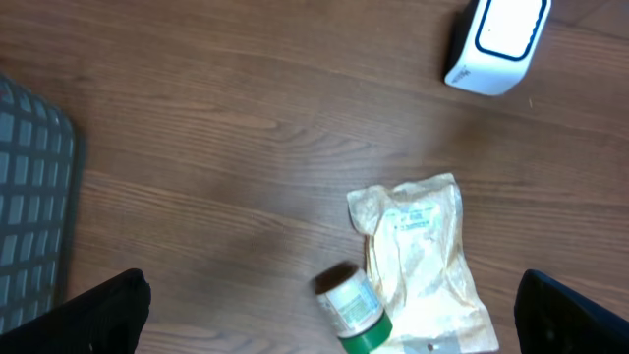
- camera range to the spot at column 28, row 297 (inches): 13.0
- line length the spot at column 119, row 142 to the spot at column 28, row 297 (inches): 7.8
- the spot at column 555, row 336 distance from lens (inches): 3.1
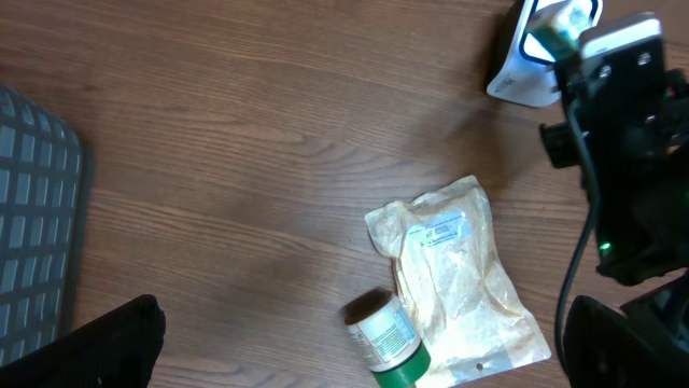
- camera range to the spot at column 501, row 38 (inches): 18.2
- line length the spot at column 501, row 38 to the spot at column 380, row 205 (inches): 10.9
- the spot at column 543, row 202 distance from lens (inches): 18.0
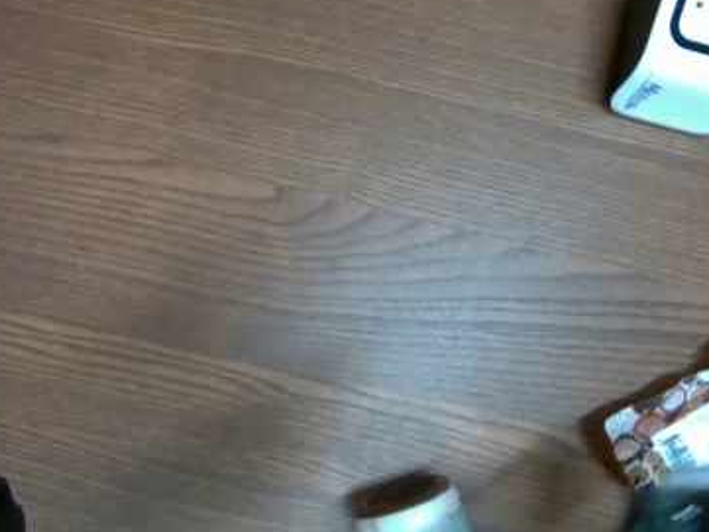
- camera range to the spot at column 279, row 234 (inches): 17.2
- line length the spot at column 154, row 340 to the spot at column 244, row 140 (inches): 5.9
- the spot at column 10, row 391 distance from lens (inches): 16.1
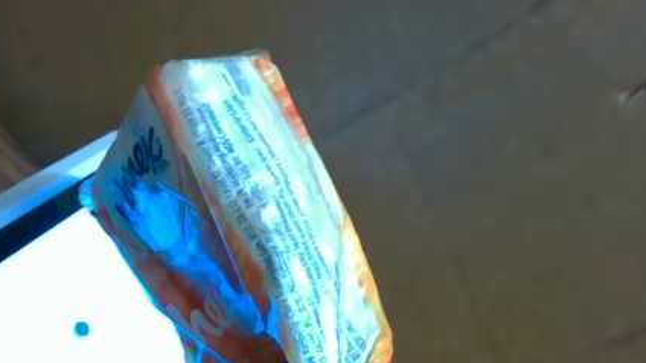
- camera range to the spot at column 95, row 151 (inches): 5.6
- line length the spot at column 622, row 38 to the spot at column 441, row 32 (inches): 2.5
- the spot at column 322, row 273 distance from lens (inches): 3.4
